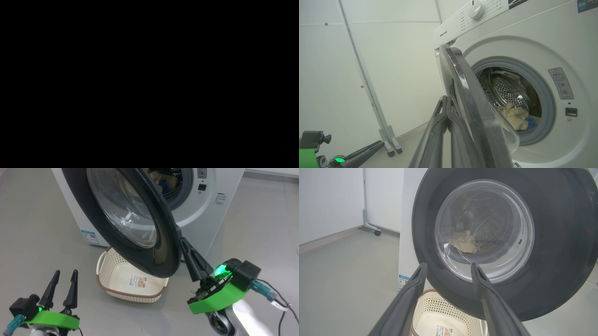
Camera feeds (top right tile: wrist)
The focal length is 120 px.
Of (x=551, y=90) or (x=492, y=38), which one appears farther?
(x=492, y=38)

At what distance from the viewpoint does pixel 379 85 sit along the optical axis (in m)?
1.079

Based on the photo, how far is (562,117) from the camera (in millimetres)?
277

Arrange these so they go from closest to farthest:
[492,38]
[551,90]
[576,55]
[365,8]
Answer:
[576,55]
[551,90]
[492,38]
[365,8]

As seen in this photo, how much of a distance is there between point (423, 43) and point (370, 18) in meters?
0.518

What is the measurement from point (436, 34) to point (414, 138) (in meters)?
1.059

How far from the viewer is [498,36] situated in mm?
329

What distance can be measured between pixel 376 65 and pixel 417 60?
1.285 ft

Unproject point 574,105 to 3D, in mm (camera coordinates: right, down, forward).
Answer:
(293, 52, 252)

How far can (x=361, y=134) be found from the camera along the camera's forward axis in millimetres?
1024

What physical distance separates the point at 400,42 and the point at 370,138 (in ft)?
3.204

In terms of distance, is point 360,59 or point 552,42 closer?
point 552,42

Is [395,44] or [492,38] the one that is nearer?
[492,38]

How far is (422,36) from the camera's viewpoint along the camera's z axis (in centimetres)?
127.1

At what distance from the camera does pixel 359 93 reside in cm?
98.7

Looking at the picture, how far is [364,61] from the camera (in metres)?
0.983

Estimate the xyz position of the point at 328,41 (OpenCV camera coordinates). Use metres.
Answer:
(-0.883, -0.306, 0.807)

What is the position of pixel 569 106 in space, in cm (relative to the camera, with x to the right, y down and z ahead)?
(28.9, 5.7, 26.1)

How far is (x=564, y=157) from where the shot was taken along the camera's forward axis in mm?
288

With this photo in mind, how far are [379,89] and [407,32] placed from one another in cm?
63.8

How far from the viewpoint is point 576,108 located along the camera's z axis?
25.0 centimetres

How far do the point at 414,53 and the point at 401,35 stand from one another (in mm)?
201

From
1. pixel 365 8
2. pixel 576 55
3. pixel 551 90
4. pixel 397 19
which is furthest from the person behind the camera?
pixel 397 19
